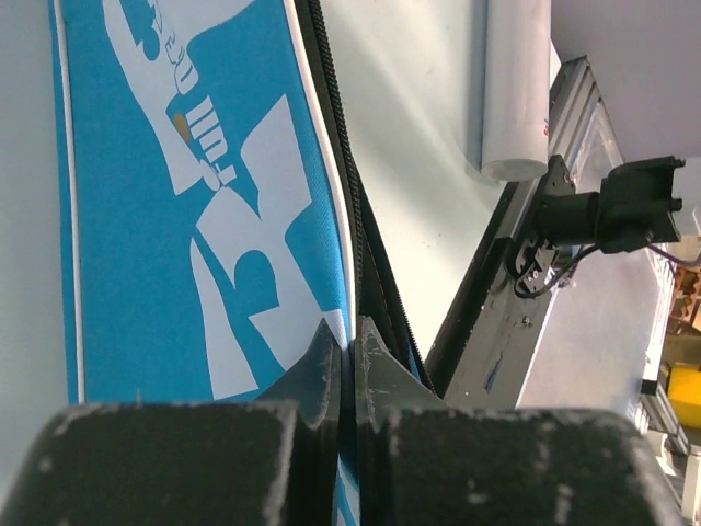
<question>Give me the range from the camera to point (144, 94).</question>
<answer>18.7 cm.</answer>
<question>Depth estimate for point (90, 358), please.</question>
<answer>21.4 cm.</answer>
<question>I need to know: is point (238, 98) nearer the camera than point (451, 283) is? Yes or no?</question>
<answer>Yes.</answer>
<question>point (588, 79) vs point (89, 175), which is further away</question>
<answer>Point (588, 79).</answer>
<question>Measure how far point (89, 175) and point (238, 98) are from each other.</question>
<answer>11.0 cm.</answer>
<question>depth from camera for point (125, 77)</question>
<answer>19.4 cm.</answer>
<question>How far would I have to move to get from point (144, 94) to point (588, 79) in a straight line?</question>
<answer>69.5 cm.</answer>
